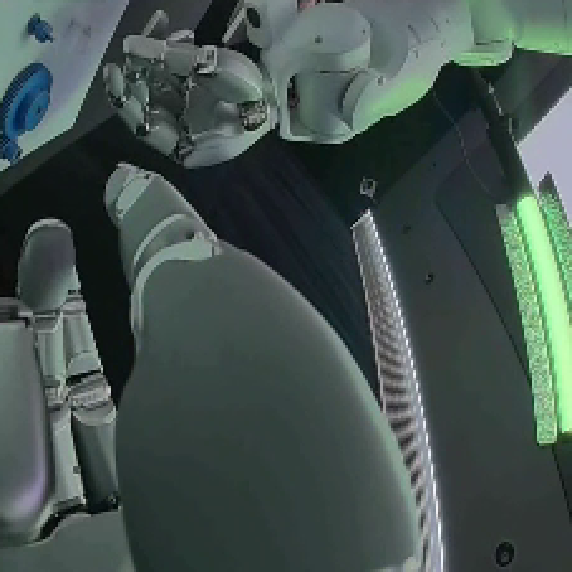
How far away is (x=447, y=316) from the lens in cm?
225.5

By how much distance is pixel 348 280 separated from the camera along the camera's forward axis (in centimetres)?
265.9

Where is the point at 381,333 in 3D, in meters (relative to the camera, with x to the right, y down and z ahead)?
(0.720, 0.270, 2.562)

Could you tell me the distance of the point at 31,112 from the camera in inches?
8.27

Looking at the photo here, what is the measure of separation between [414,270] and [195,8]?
239.9 cm

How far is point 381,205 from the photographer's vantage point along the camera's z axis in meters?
3.348

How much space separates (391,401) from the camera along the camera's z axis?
2.192 meters

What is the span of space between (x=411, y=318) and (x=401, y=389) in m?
0.452

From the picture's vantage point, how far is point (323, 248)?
2471mm

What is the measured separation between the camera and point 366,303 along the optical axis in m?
2.825

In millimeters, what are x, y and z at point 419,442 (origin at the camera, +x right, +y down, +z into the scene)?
(825, 694, 1929)

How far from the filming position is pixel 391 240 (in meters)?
3.026

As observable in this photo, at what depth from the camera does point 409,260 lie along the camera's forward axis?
2762mm

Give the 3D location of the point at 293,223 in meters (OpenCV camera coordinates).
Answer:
(0.054, -0.316, 2.186)

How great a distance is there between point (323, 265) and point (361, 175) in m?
1.404
